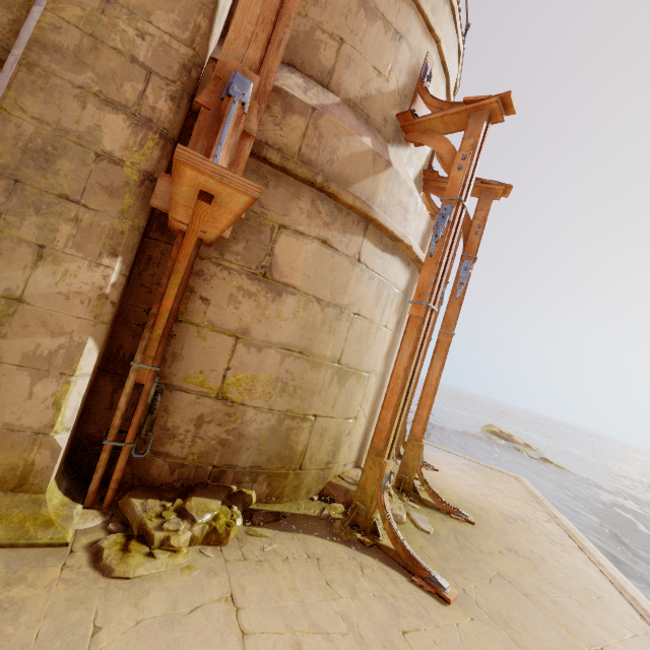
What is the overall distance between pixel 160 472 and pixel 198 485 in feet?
1.16

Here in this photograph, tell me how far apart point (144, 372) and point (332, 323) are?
1855 millimetres

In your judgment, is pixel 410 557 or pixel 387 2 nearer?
pixel 410 557

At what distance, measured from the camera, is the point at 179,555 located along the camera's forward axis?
2.31 metres

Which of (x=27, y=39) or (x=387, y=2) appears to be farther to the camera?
(x=387, y=2)

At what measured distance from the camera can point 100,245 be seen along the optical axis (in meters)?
2.42

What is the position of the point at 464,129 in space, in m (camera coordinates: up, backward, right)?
(2.45, -4.07, 1.75)

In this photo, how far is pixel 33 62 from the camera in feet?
7.42

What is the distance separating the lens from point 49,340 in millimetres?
2271

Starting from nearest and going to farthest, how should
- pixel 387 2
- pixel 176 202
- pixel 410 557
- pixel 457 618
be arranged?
pixel 176 202
pixel 457 618
pixel 410 557
pixel 387 2

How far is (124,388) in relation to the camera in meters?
2.59

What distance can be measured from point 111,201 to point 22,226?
0.57 meters

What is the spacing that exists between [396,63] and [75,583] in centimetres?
583

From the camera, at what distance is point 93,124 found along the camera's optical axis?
2.42 meters

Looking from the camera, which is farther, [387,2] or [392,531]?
[387,2]

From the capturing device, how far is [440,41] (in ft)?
14.9

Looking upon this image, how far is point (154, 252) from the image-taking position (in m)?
2.92

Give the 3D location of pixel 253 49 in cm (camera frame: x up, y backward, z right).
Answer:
(216, -254, -56)

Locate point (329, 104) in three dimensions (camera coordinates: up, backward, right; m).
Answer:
(2.38, -3.50, 0.05)

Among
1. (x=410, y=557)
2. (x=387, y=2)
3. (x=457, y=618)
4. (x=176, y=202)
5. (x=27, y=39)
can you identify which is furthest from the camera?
(x=387, y=2)

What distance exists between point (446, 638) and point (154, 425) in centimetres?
283

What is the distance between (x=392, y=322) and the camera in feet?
14.6

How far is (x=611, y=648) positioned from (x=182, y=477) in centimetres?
408
